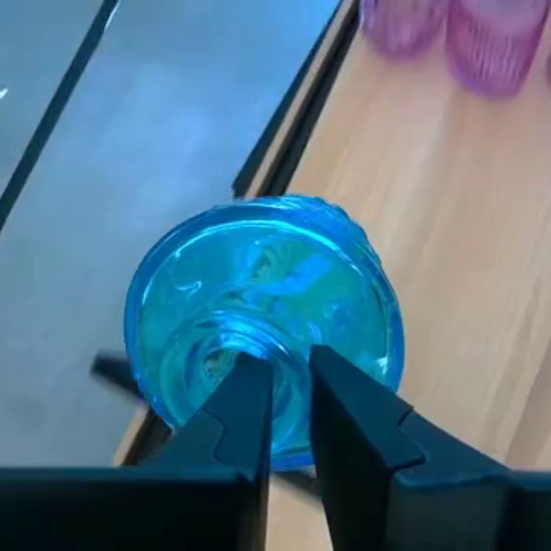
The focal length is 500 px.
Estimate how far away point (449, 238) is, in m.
0.330
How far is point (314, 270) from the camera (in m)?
0.116
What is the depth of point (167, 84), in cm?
152.5
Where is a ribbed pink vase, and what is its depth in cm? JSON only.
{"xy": [496, 28], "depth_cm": 29.0}
